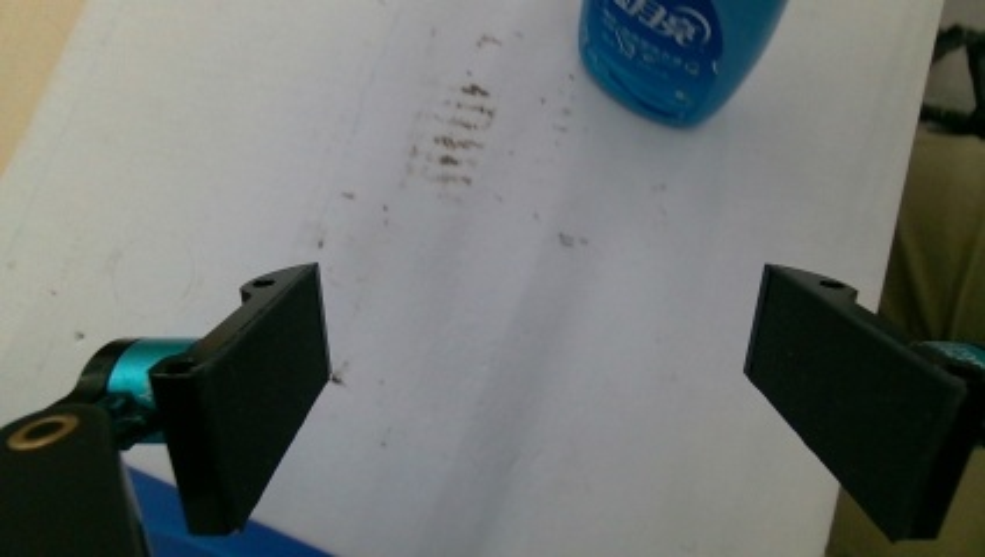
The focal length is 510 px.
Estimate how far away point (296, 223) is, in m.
0.286
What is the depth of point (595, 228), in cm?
27.2
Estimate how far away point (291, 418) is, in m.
0.089
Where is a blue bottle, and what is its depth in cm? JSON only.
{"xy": [672, 52], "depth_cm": 23.2}
